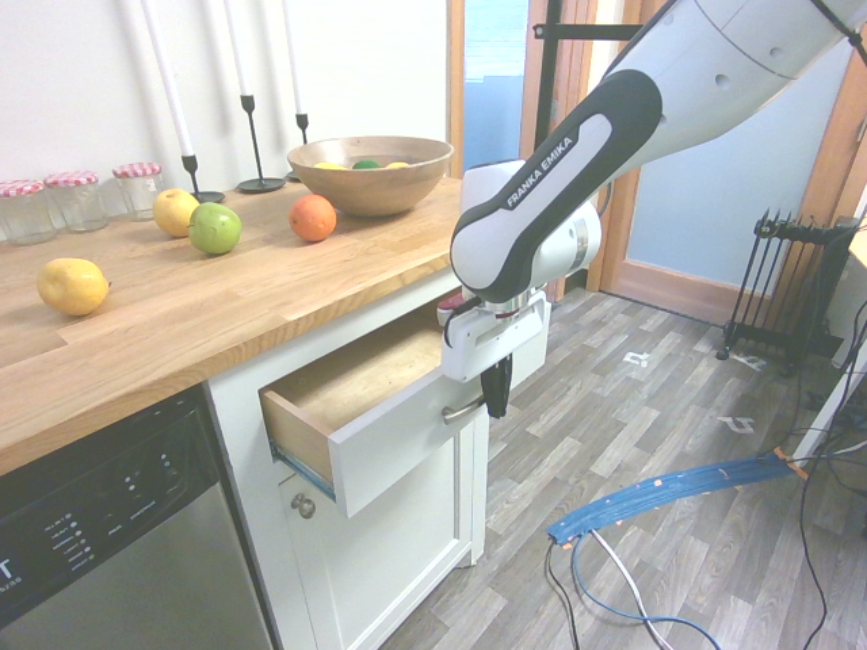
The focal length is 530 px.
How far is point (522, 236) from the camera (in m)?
0.486
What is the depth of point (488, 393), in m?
0.741
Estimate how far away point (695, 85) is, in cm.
39.1
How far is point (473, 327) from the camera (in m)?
0.644
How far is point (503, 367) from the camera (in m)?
0.730
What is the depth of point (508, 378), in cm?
74.6
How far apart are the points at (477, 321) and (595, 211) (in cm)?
18.6
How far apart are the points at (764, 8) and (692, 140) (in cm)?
9.6
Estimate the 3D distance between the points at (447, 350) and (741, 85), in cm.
39.1
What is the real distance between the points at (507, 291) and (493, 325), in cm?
16.3
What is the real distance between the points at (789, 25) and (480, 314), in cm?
40.0
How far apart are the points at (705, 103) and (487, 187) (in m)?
0.254
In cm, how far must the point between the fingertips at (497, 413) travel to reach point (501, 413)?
1.3
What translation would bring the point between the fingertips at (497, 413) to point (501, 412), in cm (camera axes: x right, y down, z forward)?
0.4, -0.4, -1.3
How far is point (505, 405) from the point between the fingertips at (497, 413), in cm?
1.9
